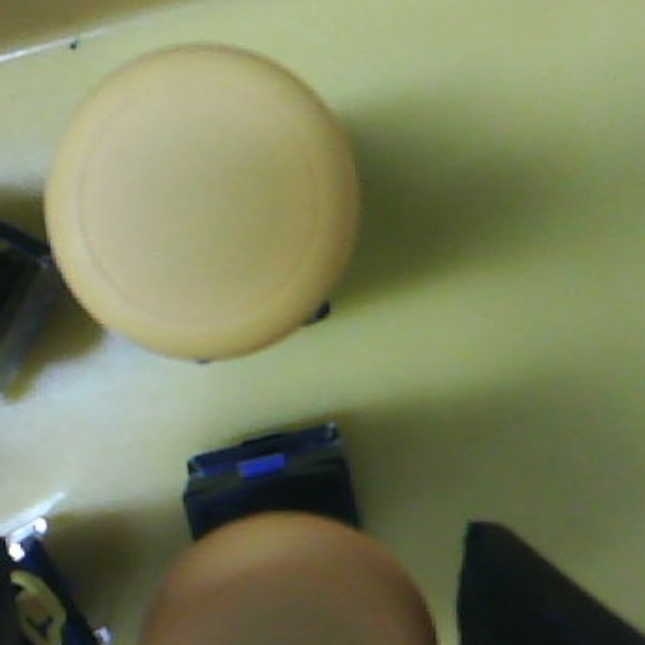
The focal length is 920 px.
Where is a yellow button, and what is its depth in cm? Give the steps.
Position in the image: (204, 193)
Edges: (65, 132), (341, 270)
Size in the image = √((341 - 65)² + (270 - 132)²) = 309 px
Physical size ≈ 3.9 cm
Depth = focal length · physical size / size in the image = 920 · 3.9 / 309 = 11.6 cm
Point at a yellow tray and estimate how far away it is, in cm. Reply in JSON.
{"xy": [578, 344], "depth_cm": 18.9}
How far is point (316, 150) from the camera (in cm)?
11.3
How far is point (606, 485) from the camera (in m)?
0.19
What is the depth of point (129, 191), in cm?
11.4
